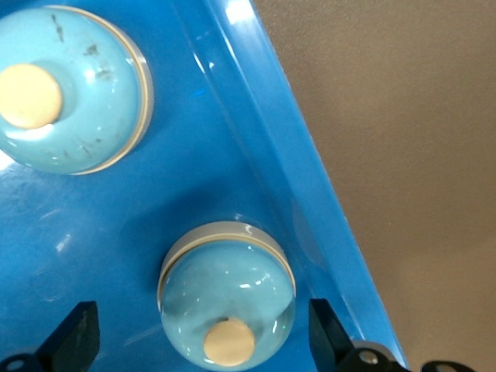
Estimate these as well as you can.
[request] In the wrist camera image, what side-to-side and up-down translation aligns the tool tip with the blue tray located at (x=28, y=243)?
[reply] left: 82 millimeters and up: 28 millimeters
[request] How far does the hand have to reach forward to get level with the blue tray located at (x=28, y=243)?
[reply] 7 millimeters
